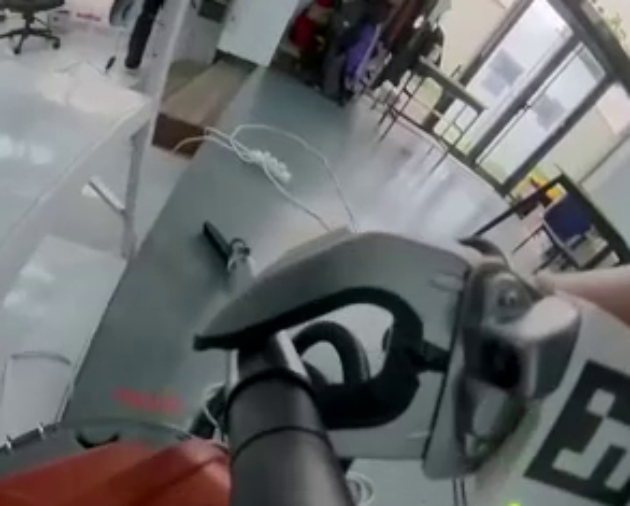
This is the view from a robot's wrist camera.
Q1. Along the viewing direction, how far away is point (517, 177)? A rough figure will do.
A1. 4.68 metres.

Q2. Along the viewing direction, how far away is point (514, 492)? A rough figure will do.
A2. 0.09 metres.

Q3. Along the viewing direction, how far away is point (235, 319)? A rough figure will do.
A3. 0.12 metres.

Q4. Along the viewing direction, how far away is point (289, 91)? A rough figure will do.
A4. 2.92 metres.

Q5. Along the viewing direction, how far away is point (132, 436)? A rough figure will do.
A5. 0.21 metres.

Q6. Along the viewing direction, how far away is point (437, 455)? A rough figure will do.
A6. 0.12 metres.

